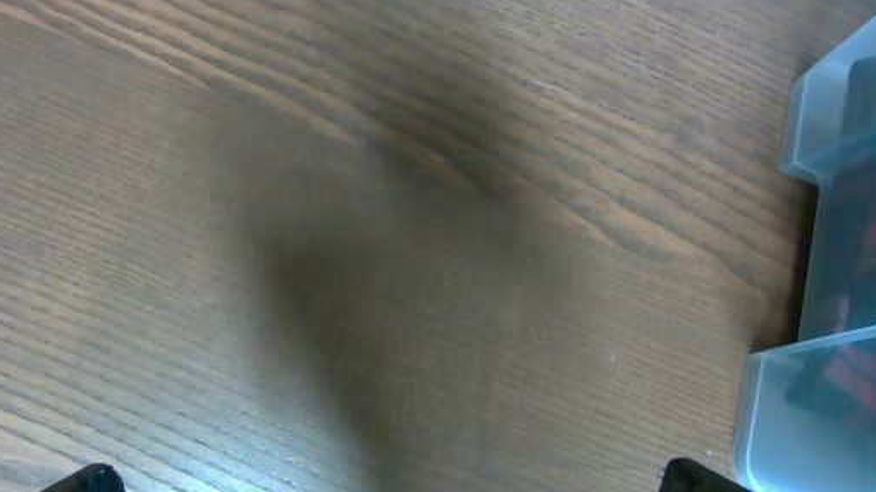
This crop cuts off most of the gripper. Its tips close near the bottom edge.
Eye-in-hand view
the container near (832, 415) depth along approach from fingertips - 4.7 in
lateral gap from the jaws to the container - Right by 7.7 in
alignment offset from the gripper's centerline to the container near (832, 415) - Right by 7.7 in, then down by 3.1 in
